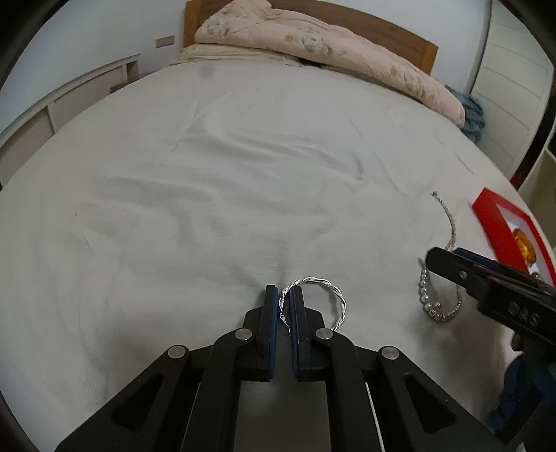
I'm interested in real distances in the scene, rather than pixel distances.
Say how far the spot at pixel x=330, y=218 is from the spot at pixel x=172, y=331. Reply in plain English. The distance is about 13.5 cm.
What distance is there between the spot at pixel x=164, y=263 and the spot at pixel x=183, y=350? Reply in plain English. Estimated: 7.5 cm.
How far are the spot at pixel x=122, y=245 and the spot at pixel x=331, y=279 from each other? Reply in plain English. Around 14.9 cm, point to point.
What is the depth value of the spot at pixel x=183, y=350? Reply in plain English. Maybe 6.2 cm.
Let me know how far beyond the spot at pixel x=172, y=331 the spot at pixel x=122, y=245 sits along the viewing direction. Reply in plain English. Estimated 2.5 cm.
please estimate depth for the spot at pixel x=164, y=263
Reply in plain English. The spot at pixel x=164, y=263 sits about 12.1 cm away.
